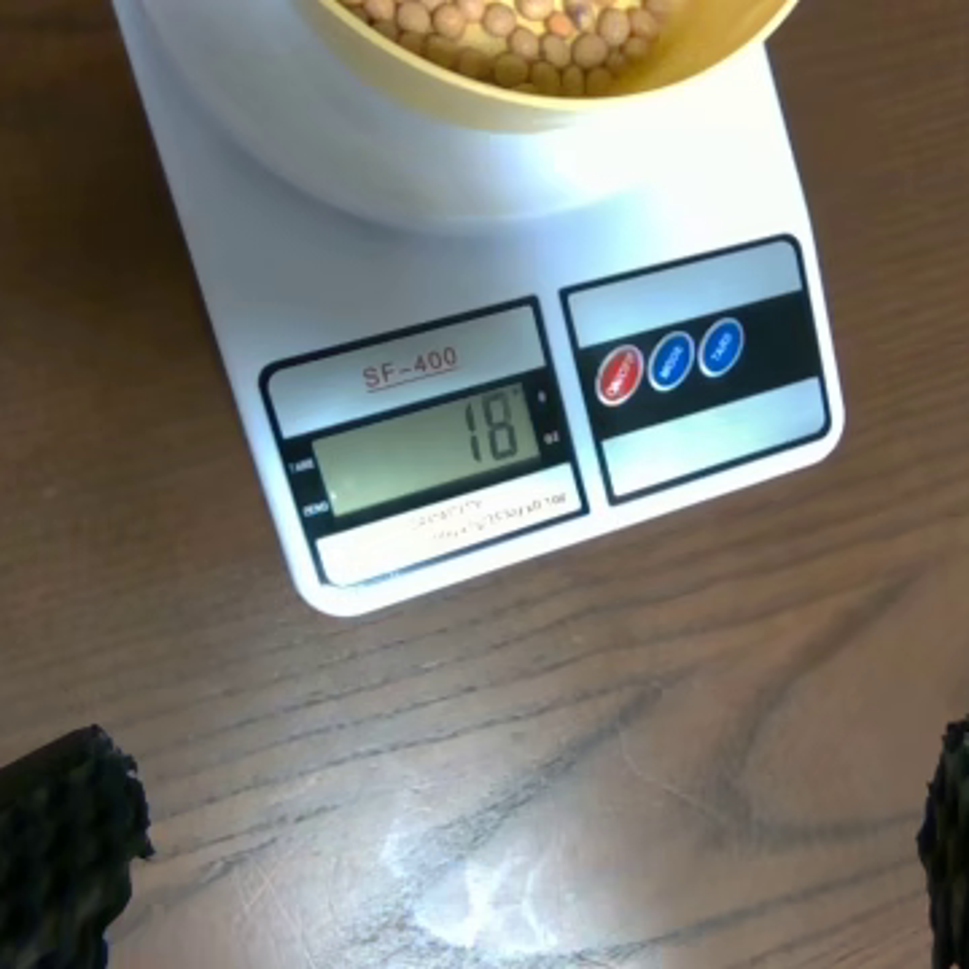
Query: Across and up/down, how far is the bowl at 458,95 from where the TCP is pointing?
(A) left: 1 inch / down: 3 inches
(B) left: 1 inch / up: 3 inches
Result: (B)
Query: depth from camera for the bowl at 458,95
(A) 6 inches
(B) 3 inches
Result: (A)
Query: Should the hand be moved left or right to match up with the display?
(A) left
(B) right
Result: (A)
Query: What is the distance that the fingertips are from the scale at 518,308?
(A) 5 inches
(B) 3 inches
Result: (A)
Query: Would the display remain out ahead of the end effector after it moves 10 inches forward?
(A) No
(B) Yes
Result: (A)
